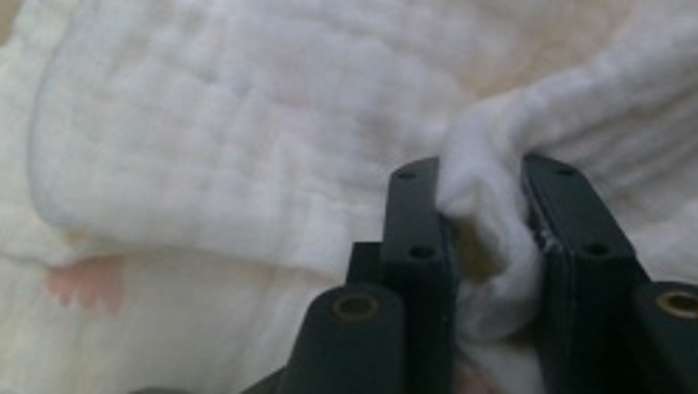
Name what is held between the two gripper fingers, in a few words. a fold of whitish cloth
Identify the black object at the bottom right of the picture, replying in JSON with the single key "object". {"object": "robot gripper"}
Can you tell me whether pixel [257, 111] or pixel [598, 232] is closer to the camera? Pixel [598, 232]
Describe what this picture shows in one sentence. A black two-fingered gripper pinches a fold of crinkled, off-white cloth that has a pink printed mark on it.
What's the depth to the cloth at [420, 21]? Approximately 10.9 cm
